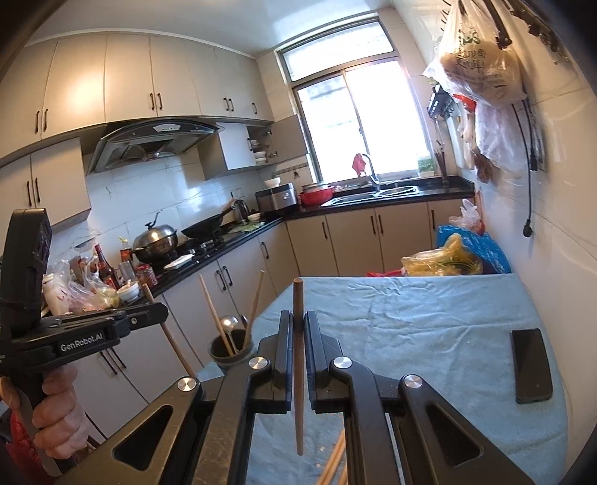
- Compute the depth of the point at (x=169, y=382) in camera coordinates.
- 91 cm
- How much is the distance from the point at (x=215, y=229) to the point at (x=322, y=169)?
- 130 cm
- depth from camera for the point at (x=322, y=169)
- 220 cm
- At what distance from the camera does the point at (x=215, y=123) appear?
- 151 cm
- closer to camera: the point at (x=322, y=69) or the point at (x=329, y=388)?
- the point at (x=329, y=388)
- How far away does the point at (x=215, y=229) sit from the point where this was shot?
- 148 cm
